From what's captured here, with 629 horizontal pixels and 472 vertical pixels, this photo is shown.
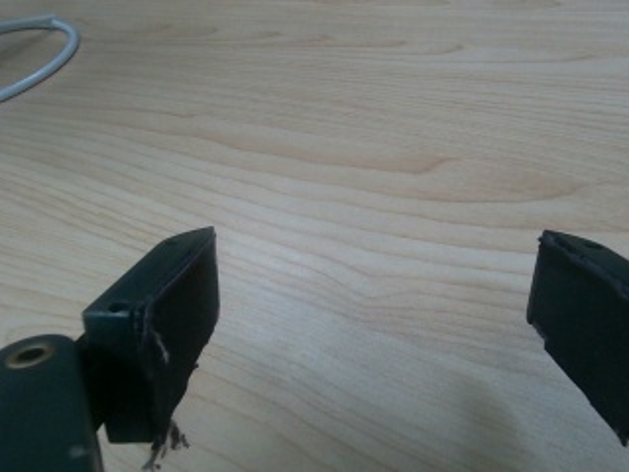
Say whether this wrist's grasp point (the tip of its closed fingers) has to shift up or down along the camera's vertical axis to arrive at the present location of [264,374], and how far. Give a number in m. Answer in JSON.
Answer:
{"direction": "down", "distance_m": 0.035}

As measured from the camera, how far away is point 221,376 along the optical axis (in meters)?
0.129

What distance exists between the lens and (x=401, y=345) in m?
0.127

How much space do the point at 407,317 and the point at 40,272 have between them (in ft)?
0.465

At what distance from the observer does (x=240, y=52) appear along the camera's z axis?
0.884 feet

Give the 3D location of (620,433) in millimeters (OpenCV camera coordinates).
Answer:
(51, 33, 69)

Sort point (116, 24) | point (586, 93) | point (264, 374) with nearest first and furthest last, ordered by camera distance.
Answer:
point (264, 374), point (586, 93), point (116, 24)

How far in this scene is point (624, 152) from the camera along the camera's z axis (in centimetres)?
16.4

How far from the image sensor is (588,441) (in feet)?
0.334

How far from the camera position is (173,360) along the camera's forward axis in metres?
0.075

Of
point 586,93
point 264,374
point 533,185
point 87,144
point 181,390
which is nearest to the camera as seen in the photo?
point 181,390

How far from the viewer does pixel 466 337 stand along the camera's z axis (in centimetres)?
12.5

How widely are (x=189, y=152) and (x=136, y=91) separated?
8.0 centimetres

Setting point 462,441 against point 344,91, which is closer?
point 462,441

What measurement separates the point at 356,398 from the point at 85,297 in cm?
10.5

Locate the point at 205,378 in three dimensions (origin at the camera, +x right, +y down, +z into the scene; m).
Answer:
(-0.033, 0.043, 0.130)

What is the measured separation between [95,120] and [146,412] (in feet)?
0.708

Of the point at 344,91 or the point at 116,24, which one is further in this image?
the point at 116,24

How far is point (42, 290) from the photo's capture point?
0.164m

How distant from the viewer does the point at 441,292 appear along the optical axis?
0.447 ft

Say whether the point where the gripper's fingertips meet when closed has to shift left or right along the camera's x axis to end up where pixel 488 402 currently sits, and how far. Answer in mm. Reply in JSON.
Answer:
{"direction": "right", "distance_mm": 33}

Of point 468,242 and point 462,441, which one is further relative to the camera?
point 468,242

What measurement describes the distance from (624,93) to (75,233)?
0.818ft

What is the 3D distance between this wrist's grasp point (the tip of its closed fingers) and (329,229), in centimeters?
5.1

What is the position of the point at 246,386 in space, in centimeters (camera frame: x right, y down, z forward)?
(-2.0, 4.4, 12.6)

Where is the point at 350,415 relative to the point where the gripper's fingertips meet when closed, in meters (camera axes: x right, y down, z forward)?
(-0.003, 0.043, 0.004)
